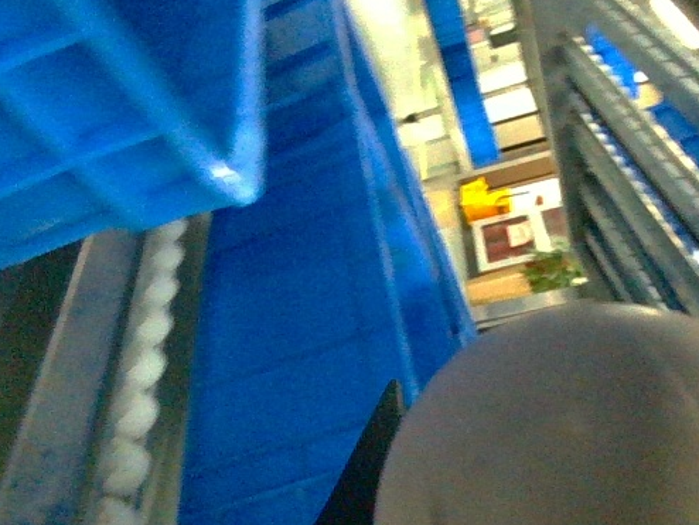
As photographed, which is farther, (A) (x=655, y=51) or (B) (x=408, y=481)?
(A) (x=655, y=51)

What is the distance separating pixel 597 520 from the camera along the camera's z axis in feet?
0.21

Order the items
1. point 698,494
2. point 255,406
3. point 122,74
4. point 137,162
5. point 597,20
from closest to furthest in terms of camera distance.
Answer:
point 698,494 < point 122,74 < point 137,162 < point 255,406 < point 597,20

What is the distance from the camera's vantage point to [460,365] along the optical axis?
0.09 metres

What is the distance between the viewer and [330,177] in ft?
1.77

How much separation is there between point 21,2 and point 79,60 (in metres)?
0.01

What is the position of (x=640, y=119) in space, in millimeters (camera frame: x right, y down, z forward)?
(437, -216, 817)

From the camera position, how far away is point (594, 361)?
7.3cm

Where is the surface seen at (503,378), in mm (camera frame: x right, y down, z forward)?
(21, 16, 78)

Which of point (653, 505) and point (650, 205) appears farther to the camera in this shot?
point (650, 205)

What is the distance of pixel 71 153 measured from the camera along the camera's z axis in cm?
13.6

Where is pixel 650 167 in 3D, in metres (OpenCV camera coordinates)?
(0.432, -0.137, 0.781)

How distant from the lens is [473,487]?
72 mm

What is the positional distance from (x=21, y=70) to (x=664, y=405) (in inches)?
5.28

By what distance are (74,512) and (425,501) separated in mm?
252

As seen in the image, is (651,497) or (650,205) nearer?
(651,497)

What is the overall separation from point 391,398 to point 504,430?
0.130 feet

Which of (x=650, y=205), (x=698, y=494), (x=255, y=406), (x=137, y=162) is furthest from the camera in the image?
(x=650, y=205)

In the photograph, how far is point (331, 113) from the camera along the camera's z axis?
0.61 meters

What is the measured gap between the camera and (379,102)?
0.94 metres

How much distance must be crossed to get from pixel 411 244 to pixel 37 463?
51.4 cm

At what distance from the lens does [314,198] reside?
528mm

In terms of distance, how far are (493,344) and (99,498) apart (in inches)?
10.54
